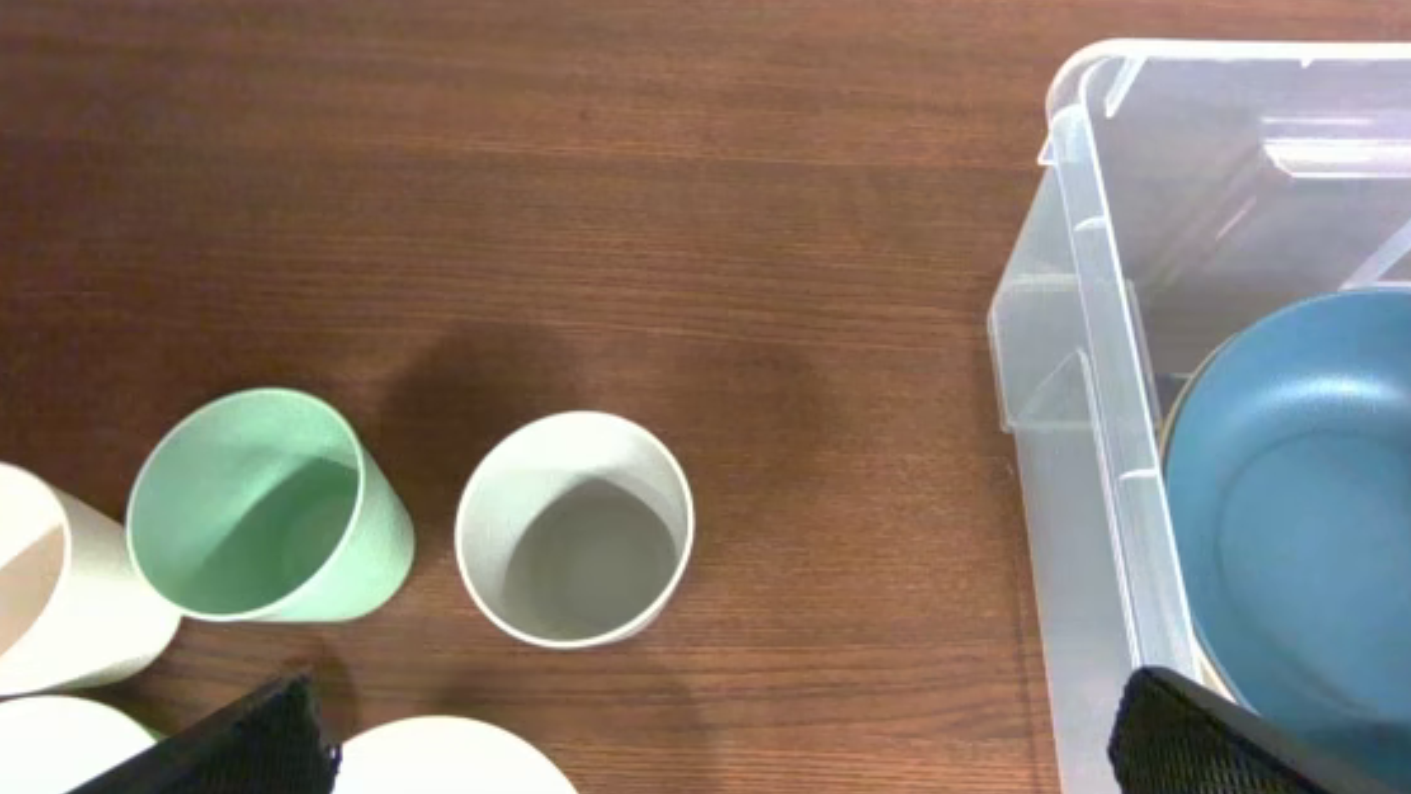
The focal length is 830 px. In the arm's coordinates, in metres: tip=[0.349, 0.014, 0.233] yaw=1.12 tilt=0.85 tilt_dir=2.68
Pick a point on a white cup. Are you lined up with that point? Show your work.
White cup: pixel (572, 528)
Where the gripper would land if it went straight down: (723, 753)
Offset right in the image ≈ -0.065 m
Offset up in the image ≈ 0.088 m
Image right, in the arm's axes = (cos(yaw), sin(yaw)) = (cos(1.12), sin(1.12)) = (0.436, 0.900)
Image up, in the arm's axes = (-sin(yaw), cos(yaw)) = (-0.900, 0.436)
Move = offset right × image right + offset up × image up = -0.065 × (0.436, 0.900) + 0.088 × (-0.900, 0.436) = (-0.108, -0.020) m
Goal = tip + move = (0.349, 0.014) + (-0.108, -0.020) = (0.241, -0.006) m
Length of the move = √((-0.108)² + (-0.020)²) = 0.110 m
Lined up (within 0.02 m)? 0.110 ≥ 0.02, so no
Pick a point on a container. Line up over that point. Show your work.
Container: pixel (1277, 171)
Where the gripper would land if it went straight down: (723, 753)
Offset right in the image ≈ 0.205 m
Offset up in the image ≈ 0.201 m
Image right, in the arm's axes = (cos(yaw), sin(yaw)) = (cos(1.12), sin(1.12)) = (0.436, 0.900)
Image up, in the arm's axes = (-sin(yaw), cos(yaw)) = (-0.900, 0.436)
Move = offset right × image right + offset up × image up = 0.205 × (0.436, 0.900) + 0.201 × (-0.900, 0.436) = (-0.092, 0.272) m
Goal = tip + move = (0.349, 0.014) + (-0.092, 0.272) = (0.257, 0.286) m
Length of the move = √((-0.092)² + 0.272²) = 0.287 m
Lined up before the move (within 0.02 m)? 0.287 ≥ 0.02, so no
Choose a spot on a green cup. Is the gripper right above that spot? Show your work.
Green cup: pixel (267, 526)
Where the gripper would land if it went straight down: (723, 753)
Offset right in the image ≈ -0.184 m
Offset up in the image ≈ 0.082 m
Image right, in the arm's axes = (cos(yaw), sin(yaw)) = (cos(1.12), sin(1.12)) = (0.436, 0.900)
Image up, in the arm's axes = (-sin(yaw), cos(yaw)) = (-0.900, 0.436)
Move = offset right × image right + offset up × image up = -0.184 × (0.436, 0.900) + 0.082 × (-0.900, 0.436) = (-0.154, -0.130) m
Goal = tip + move = (0.349, 0.014) + (-0.154, -0.130) = (0.195, -0.116) m
Length of the move = √((-0.154)² + (-0.130)²) = 0.202 m
Lined up (within 0.02 m)? 0.202 ≥ 0.02, so no
